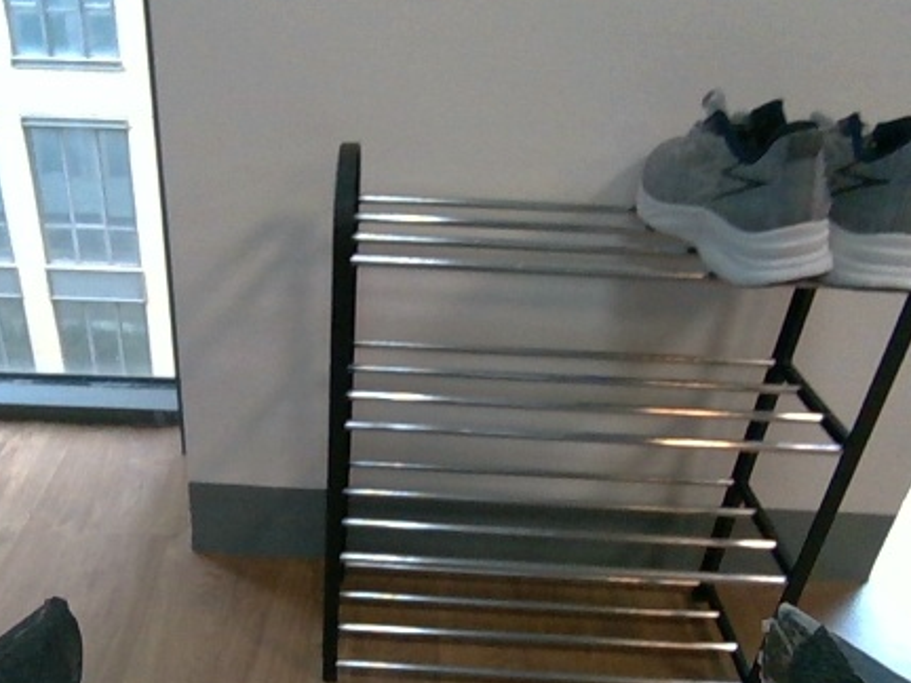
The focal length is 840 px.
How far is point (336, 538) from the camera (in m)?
0.825
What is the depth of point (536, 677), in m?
0.860
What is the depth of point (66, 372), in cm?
153.9
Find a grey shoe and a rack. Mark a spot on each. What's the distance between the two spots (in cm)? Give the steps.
Grey shoe: at (734, 186), depth ≈ 59.7 cm
Rack: at (547, 608), depth ≈ 92.7 cm
Gap across the image ≈ 36.6 cm
Depth gap = 92.7 - 59.7 = 33.0 cm
Distance = sqrt(gap across the image^2 + depth gap^2) = sqrt(36.6^2 + 33.0^2) = 49.3 cm
